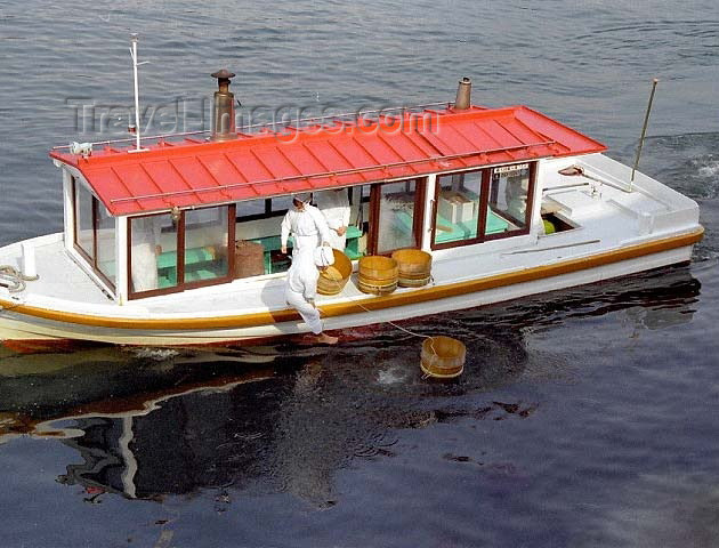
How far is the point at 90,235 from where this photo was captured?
15219 mm

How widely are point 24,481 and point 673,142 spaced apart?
59.6ft

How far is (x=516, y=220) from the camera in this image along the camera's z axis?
56.4 ft

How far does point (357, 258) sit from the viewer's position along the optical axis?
16281 mm

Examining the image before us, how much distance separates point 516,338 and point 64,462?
7.05 metres

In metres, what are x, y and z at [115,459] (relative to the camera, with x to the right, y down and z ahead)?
(-3.02, 2.30, 12.88)

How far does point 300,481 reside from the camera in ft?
41.0

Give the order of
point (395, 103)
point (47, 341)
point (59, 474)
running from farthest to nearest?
point (395, 103)
point (47, 341)
point (59, 474)

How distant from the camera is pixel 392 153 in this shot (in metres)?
16.1

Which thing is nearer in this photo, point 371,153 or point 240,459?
point 240,459

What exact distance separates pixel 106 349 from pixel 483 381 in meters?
5.46

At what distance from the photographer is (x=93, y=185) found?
46.9ft

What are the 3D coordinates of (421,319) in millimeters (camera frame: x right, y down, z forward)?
(973, 705, 16281)

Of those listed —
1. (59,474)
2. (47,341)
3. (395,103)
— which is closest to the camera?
(59,474)

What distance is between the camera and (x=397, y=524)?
1183 centimetres

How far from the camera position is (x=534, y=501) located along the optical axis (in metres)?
12.3

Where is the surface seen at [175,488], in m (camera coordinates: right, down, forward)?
(-2.18, 2.53, 12.30)

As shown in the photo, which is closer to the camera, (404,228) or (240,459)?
(240,459)

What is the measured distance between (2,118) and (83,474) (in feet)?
49.0

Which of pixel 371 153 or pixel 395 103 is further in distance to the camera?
pixel 395 103

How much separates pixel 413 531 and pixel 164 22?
25030 millimetres

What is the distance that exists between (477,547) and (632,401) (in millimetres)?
4105

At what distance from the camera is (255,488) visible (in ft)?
40.4
